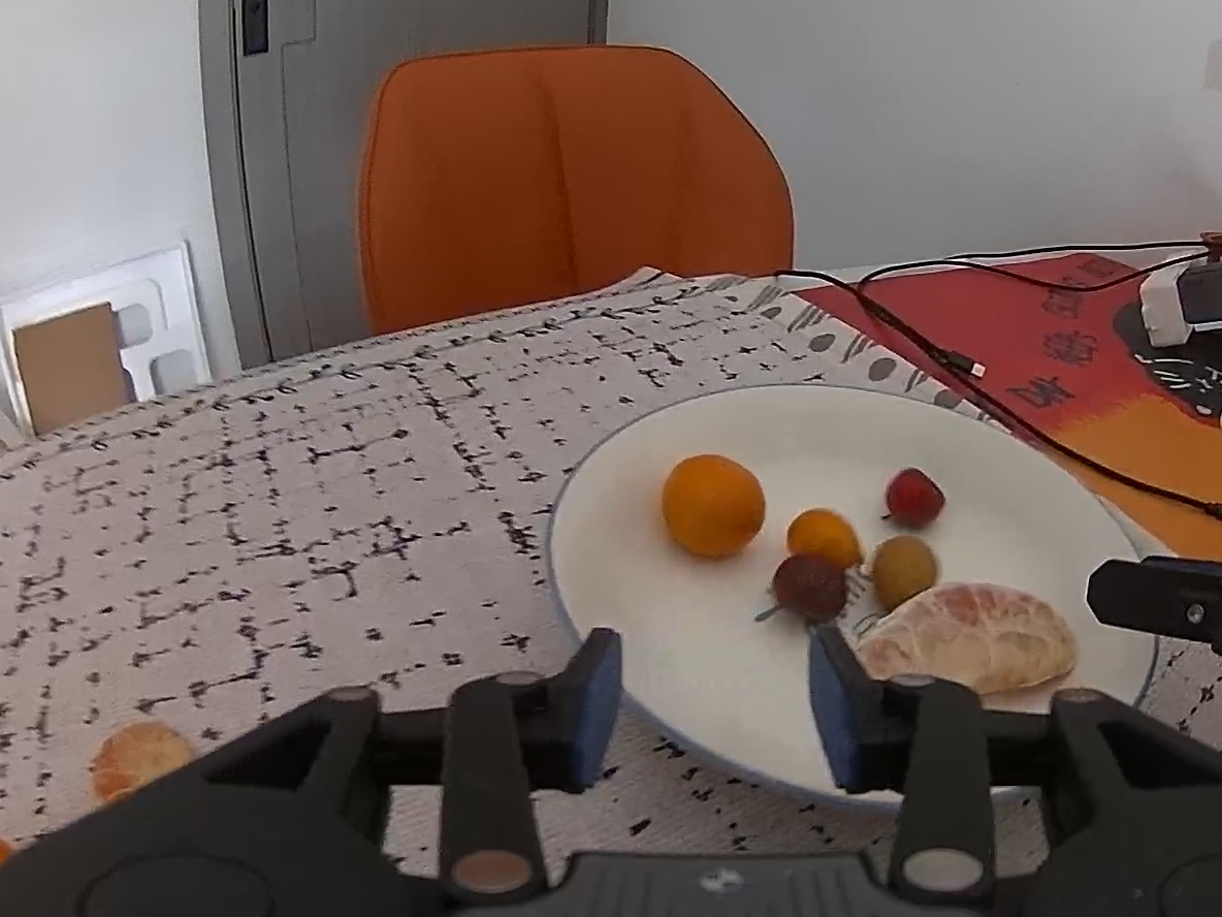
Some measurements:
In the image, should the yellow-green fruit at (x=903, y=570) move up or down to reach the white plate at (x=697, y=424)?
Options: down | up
up
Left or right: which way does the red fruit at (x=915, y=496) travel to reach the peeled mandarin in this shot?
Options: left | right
left
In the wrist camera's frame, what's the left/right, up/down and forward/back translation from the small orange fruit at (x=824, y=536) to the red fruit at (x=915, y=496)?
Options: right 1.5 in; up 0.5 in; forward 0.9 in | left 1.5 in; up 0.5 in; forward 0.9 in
right 1.5 in; up 0.5 in; forward 0.9 in
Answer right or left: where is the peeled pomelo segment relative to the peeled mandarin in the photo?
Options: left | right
right
